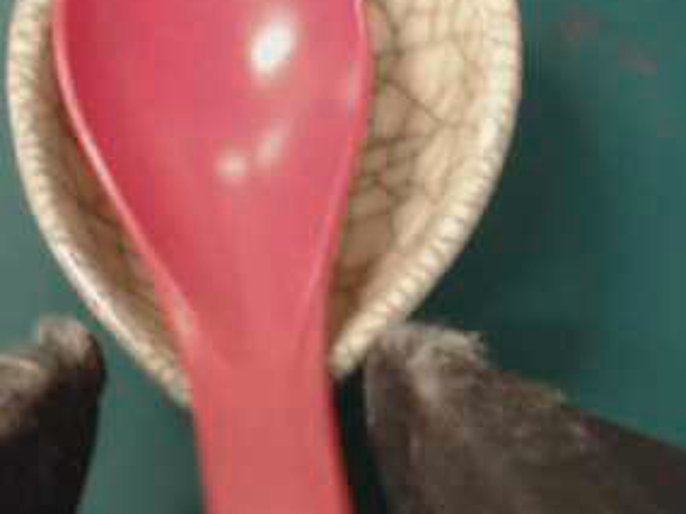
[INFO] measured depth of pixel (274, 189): 19.1 centimeters
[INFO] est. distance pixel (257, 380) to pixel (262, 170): 2.8 centimeters
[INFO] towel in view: No
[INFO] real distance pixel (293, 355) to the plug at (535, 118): Not found
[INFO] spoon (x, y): (235, 314)
